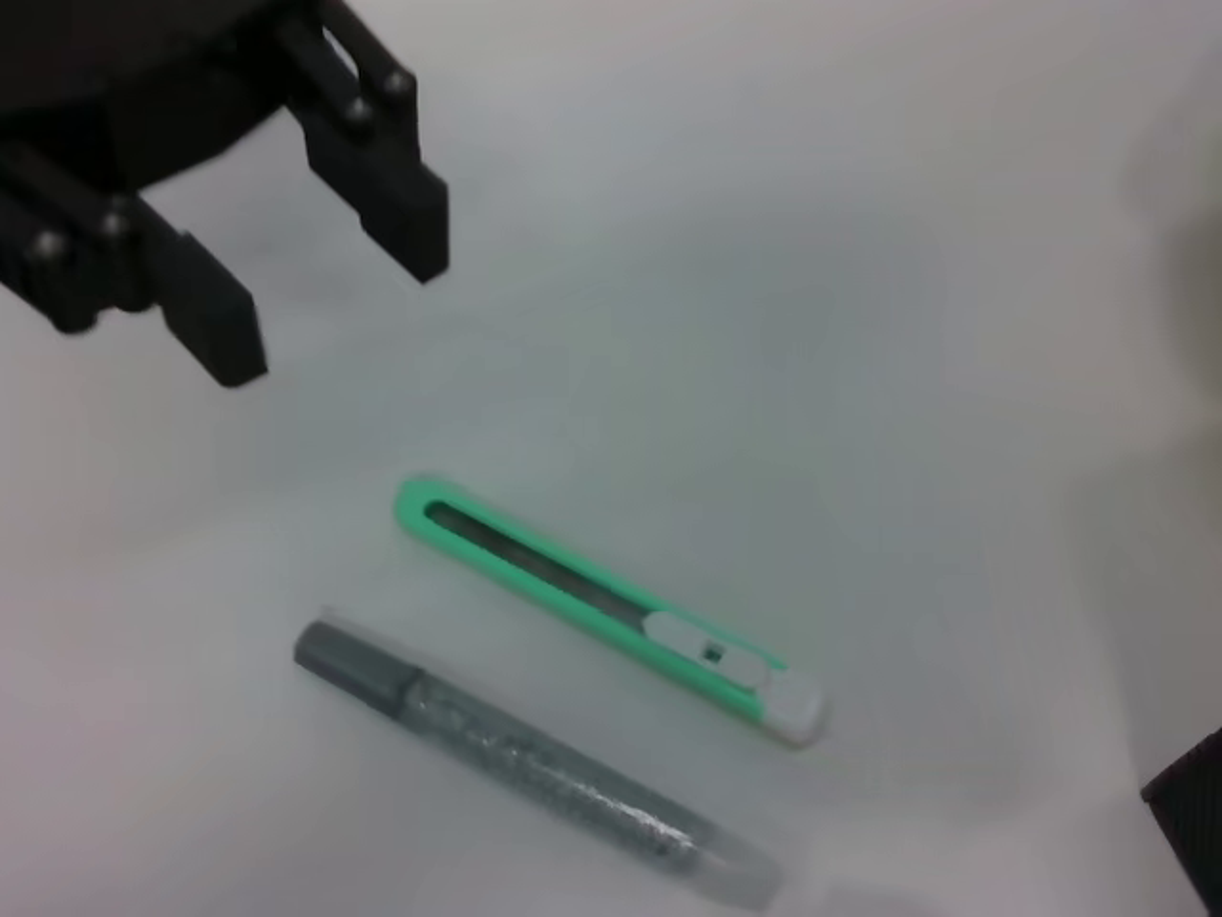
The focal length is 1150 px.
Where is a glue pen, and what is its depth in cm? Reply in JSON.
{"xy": [533, 765], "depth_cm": 27.4}
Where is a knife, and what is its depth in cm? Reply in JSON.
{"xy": [600, 606], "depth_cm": 29.6}
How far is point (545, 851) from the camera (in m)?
0.274
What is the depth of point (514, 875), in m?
0.272
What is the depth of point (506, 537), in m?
0.311
